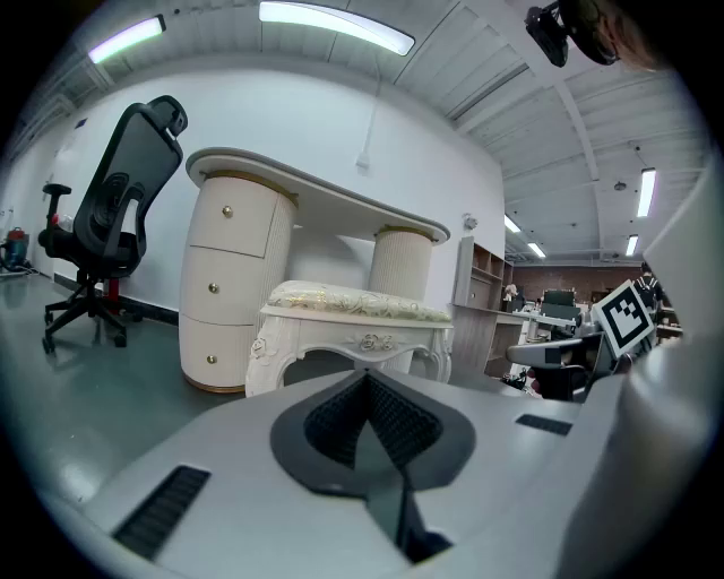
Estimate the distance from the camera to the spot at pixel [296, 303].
203 mm
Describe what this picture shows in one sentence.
A fisheye view from a gripper shows a cream desk with drawers and a padded, ornate stool against a white wall, with a black office chair on the left and a cluttered work area in the background on the right.
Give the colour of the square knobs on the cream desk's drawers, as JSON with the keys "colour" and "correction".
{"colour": "gold", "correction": "The knobs are round, not square."}
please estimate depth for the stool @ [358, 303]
233 mm
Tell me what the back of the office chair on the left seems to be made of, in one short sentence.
It seems to be made of black mesh.
